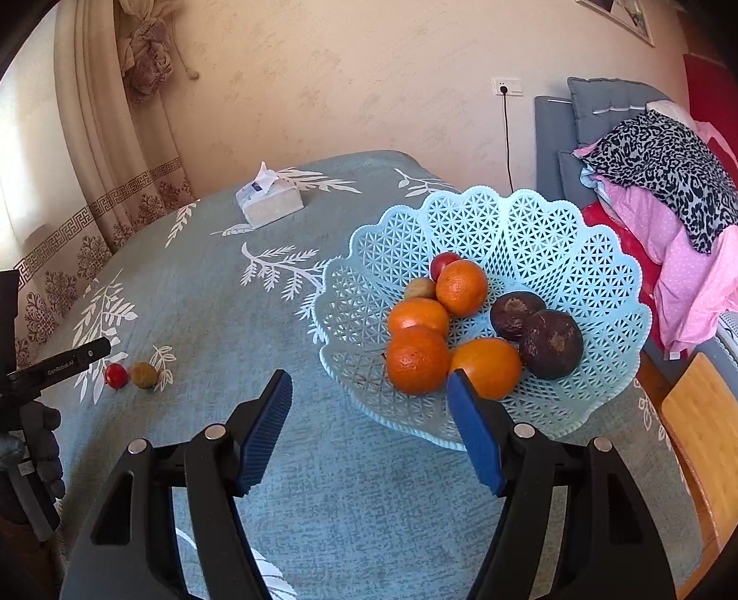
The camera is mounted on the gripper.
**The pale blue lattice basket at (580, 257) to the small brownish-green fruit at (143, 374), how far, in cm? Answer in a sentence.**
The direct distance between the pale blue lattice basket at (580, 257) and the small brownish-green fruit at (143, 374) works out to 38.6 cm.

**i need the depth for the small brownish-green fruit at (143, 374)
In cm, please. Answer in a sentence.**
The range from the camera to the small brownish-green fruit at (143, 374) is 20.0 cm.

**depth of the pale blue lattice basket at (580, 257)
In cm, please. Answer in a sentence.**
The pale blue lattice basket at (580, 257) sits 17.5 cm from the camera.

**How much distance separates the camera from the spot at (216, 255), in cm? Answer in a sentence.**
The camera sees the spot at (216, 255) at a depth of 38.2 cm.

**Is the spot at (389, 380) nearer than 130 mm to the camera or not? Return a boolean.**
false

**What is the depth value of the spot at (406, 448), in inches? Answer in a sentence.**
In camera coordinates, the spot at (406, 448) has a depth of 5.7 in.

